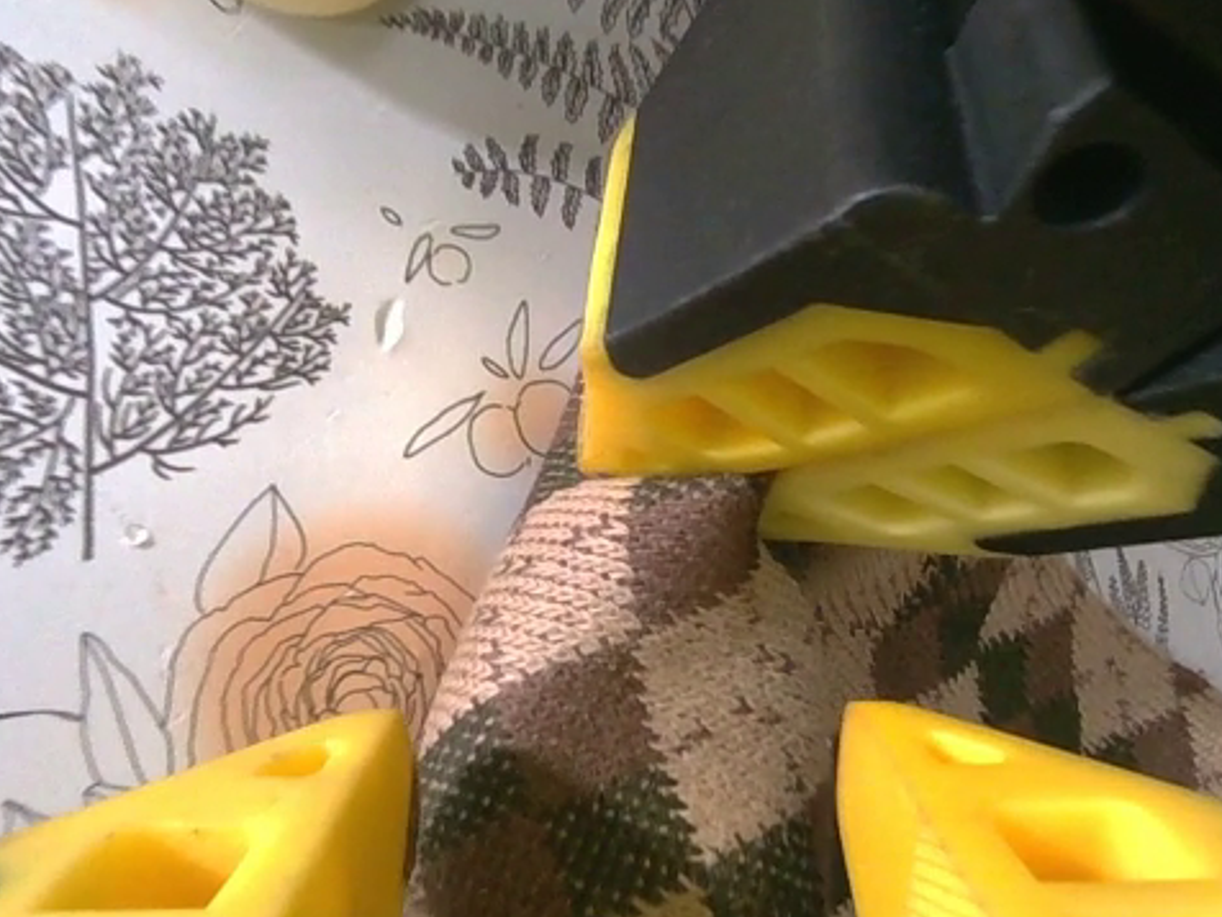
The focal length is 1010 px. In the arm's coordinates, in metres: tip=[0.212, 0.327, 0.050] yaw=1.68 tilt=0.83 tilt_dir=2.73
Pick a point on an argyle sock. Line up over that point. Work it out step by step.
Argyle sock: pixel (689, 789)
Going straight down, the gripper lands at: (582, 747)
Offset right in the image ≈ 0.011 m
Offset up in the image ≈ -0.004 m
Image right, in the arm's axes = (cos(yaw), sin(yaw)) = (cos(1.68), sin(1.68)) = (-0.109, 0.994)
Image up, in the arm's axes = (-sin(yaw), cos(yaw)) = (-0.994, -0.109)
Move = offset right × image right + offset up × image up = 0.011 × (-0.109, 0.994) + (-0.004) × (-0.994, -0.109) = (0.003, 0.011) m
Goal = tip + move = (0.212, 0.327) + (0.003, 0.011) = (0.215, 0.338) m
Distance to move = √(0.003² + 0.011²) = 0.011 m
Already lined up (within 0.02 m)? 0.011 < 0.02, so yes
